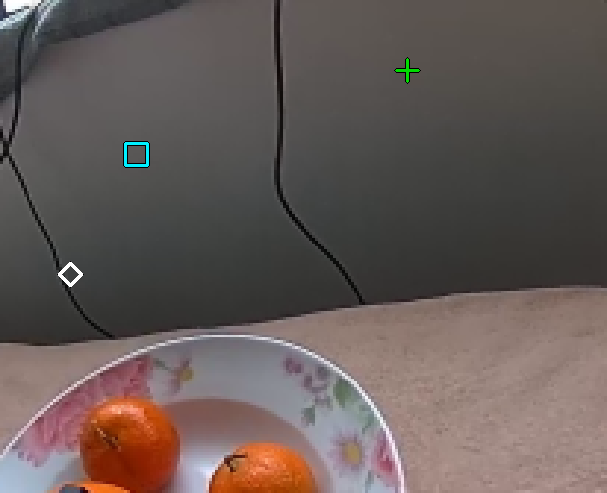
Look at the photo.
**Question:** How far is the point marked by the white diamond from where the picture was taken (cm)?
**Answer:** 47.7

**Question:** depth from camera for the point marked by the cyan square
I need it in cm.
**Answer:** 40.3

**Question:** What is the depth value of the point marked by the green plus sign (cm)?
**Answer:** 34.4

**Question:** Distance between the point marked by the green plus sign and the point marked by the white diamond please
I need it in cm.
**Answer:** 33.4

